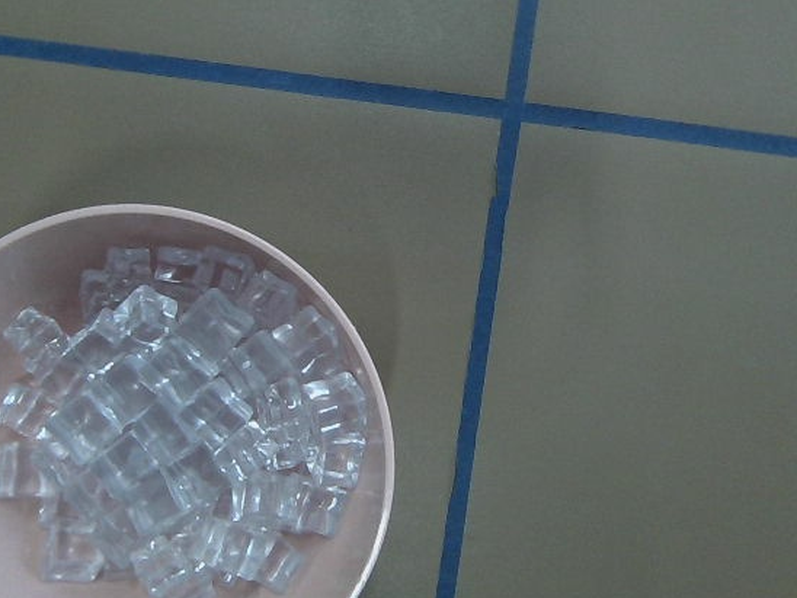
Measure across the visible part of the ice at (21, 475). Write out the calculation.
True size: about 2.5 cm
Endpoints: (21, 443), (21, 496)
Size in pixels = 496 - 443 = 53 px
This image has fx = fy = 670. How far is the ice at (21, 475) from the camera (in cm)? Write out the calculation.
Depth = focal length * true size / size in pixels = 670 * 2.5 / 53 = 31.6 cm
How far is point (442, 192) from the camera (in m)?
0.35
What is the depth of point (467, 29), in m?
0.35
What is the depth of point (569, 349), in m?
0.36
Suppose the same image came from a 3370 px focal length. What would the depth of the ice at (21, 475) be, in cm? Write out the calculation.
Depth = focal length * true size / size in pixels = 3370 * 2.5 / 53 = 159.0 cm
